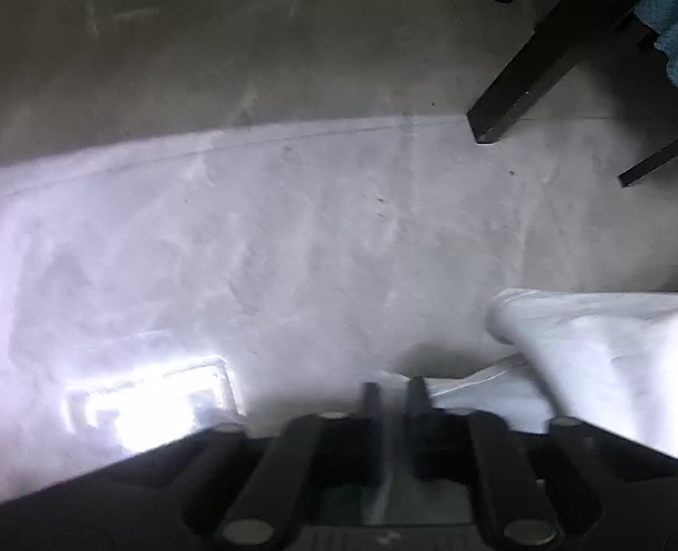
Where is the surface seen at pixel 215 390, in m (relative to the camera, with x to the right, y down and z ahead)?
(-0.125, 0.114, 0.466)

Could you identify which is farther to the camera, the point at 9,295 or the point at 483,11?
the point at 483,11

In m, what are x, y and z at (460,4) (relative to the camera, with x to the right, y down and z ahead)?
(0.200, -0.476, 0.729)

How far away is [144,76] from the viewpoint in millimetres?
545

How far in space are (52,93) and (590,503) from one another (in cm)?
65.6

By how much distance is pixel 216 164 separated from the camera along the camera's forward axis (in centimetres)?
53.9

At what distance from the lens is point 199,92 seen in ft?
1.835

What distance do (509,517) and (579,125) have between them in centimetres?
81.5

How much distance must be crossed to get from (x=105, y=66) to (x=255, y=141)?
237 millimetres

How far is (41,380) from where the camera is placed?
1.361 ft

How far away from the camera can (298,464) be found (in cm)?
7.6

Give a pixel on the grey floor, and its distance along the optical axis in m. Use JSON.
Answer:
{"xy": [149, 402], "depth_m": 0.443}

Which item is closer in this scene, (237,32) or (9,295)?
(9,295)

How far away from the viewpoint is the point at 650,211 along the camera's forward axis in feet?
2.322

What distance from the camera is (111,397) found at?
432 mm

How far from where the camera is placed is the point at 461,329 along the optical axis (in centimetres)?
55.7

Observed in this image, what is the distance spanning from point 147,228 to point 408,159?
1.094 feet

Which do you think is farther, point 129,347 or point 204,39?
point 204,39
